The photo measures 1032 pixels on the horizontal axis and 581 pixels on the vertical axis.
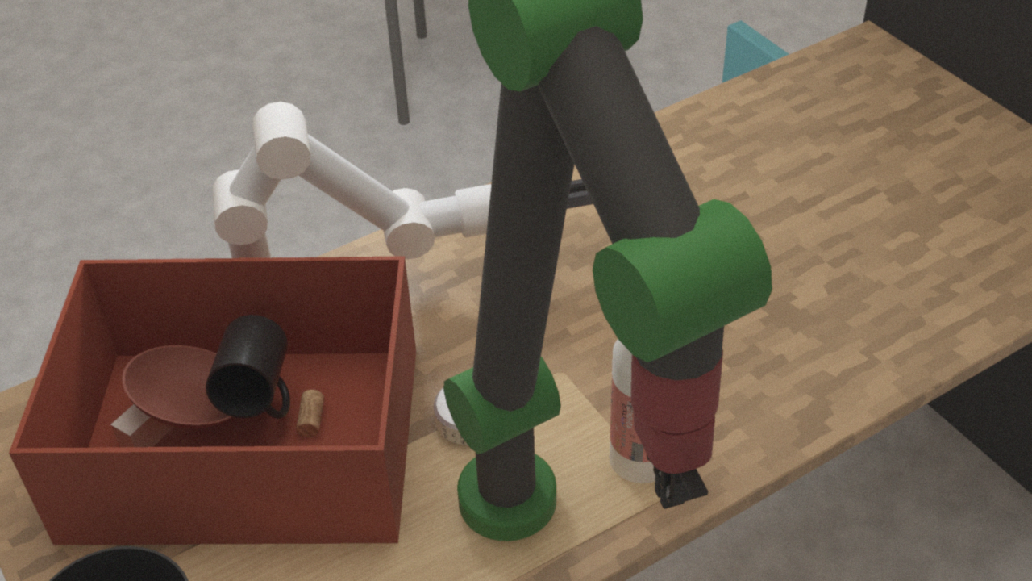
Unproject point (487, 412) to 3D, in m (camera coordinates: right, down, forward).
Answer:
(-0.030, 0.126, 1.338)

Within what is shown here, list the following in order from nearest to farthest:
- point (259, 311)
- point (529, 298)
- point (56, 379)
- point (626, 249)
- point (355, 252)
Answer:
1. point (626, 249)
2. point (529, 298)
3. point (56, 379)
4. point (259, 311)
5. point (355, 252)

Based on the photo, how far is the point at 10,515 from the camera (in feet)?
5.02

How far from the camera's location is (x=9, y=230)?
9.708 feet

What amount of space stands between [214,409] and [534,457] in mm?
409

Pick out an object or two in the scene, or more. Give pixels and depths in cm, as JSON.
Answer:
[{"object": "bowl", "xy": [172, 386], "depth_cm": 159.1}]

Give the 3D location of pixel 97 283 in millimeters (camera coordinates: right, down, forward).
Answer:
(-520, -9, 1611)

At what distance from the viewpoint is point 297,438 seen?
159.5 cm

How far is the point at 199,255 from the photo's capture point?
9.447 feet

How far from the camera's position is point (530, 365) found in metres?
1.29

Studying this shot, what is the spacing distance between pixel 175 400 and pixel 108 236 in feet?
4.85

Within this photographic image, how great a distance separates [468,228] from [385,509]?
0.42 m

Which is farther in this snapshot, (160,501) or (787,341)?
(787,341)

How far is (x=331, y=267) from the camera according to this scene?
158.6 cm

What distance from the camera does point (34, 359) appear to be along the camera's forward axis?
2.67 m

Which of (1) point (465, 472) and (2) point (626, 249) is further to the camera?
(1) point (465, 472)

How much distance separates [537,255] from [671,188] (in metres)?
0.24

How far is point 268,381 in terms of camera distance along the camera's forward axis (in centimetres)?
150.4
